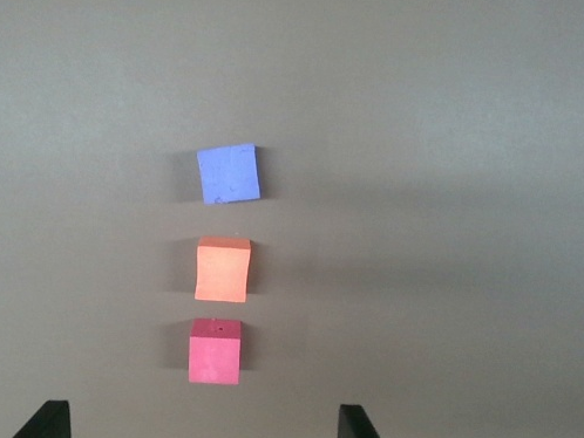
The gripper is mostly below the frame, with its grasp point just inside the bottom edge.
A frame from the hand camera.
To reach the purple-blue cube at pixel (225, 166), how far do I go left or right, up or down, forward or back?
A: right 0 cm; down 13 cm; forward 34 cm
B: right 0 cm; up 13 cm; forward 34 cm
B
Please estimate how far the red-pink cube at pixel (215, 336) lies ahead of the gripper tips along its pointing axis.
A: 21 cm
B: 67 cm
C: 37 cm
C
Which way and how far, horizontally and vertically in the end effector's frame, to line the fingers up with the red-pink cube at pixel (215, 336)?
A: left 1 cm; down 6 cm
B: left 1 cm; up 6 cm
A
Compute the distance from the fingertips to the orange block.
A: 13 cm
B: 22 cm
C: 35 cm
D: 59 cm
C
